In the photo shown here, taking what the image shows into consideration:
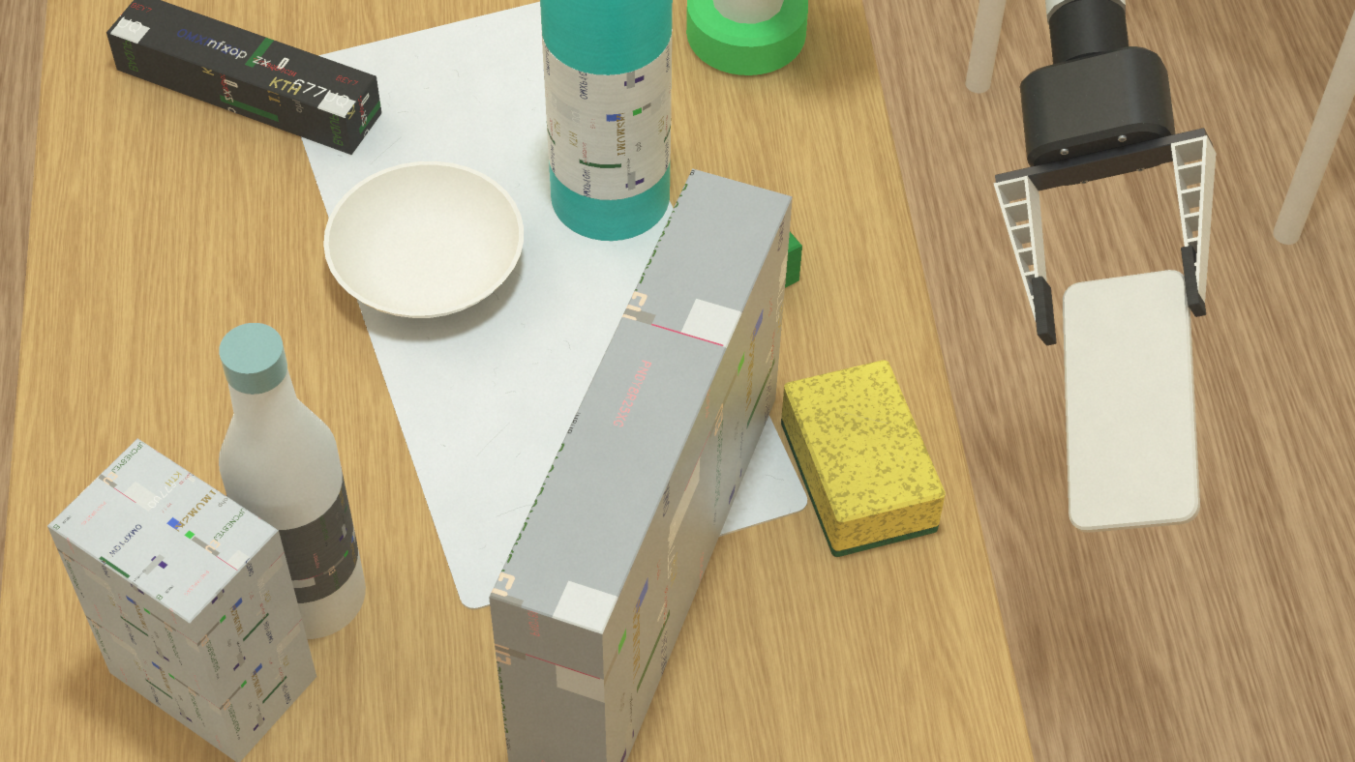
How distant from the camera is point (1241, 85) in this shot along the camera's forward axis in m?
2.453

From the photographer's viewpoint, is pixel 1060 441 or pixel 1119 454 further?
pixel 1060 441

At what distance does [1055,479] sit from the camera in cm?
214.3

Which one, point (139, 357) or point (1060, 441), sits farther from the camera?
point (1060, 441)

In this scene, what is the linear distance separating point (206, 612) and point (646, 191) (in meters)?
0.428

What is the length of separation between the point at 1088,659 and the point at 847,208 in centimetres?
78.8

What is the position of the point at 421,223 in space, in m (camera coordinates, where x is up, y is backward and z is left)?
(0.099, -1.368, 0.161)

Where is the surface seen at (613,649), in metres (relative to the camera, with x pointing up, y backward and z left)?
(-0.127, -1.029, 0.030)

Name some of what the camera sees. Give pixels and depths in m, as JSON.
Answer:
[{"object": "phone", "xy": [1129, 403], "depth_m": 1.208}, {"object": "sponge", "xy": [861, 458], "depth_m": 1.228}]

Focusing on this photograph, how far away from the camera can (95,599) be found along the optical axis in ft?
3.620

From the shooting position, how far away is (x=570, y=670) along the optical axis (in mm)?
1033

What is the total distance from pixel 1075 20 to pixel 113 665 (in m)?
0.660

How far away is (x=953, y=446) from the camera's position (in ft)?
4.208

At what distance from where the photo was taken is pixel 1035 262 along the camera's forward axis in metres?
1.255

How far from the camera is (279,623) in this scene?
1.116 m

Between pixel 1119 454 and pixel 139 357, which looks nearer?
pixel 1119 454

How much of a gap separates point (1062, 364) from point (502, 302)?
1.018 metres

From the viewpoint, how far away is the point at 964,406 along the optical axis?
2192 millimetres
